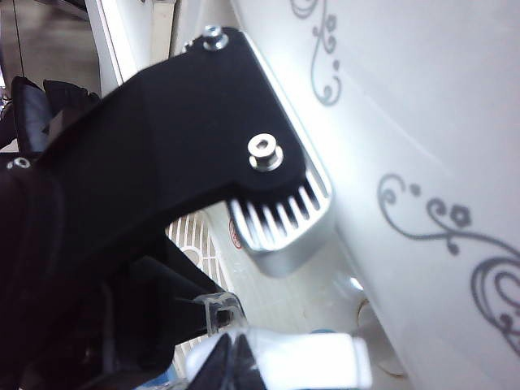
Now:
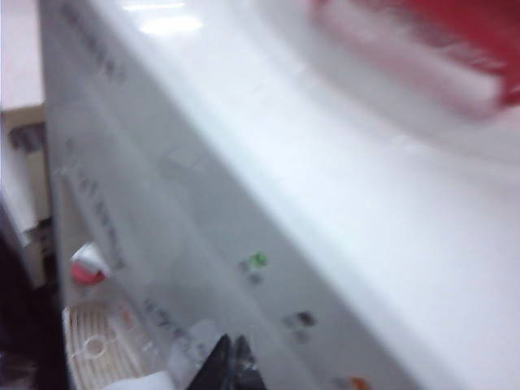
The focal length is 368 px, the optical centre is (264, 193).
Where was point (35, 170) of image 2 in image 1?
[160, 18]
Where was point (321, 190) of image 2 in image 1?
out of view
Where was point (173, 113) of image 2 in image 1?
out of view
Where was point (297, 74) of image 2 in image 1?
out of view
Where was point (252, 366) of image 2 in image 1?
on the gripper
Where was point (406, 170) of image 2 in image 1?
out of view
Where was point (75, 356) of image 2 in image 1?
hidden
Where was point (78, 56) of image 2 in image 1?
out of view
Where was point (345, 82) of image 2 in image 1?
out of view
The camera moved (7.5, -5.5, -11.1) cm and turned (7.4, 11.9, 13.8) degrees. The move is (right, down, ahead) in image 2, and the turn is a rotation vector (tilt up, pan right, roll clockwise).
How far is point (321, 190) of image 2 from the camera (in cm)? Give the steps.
Match in image 1: out of view, so can't triangulate
Depth: about 11.9 cm
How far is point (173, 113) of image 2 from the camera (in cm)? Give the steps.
Match in image 1: out of view, so can't triangulate
Depth: about 13.2 cm
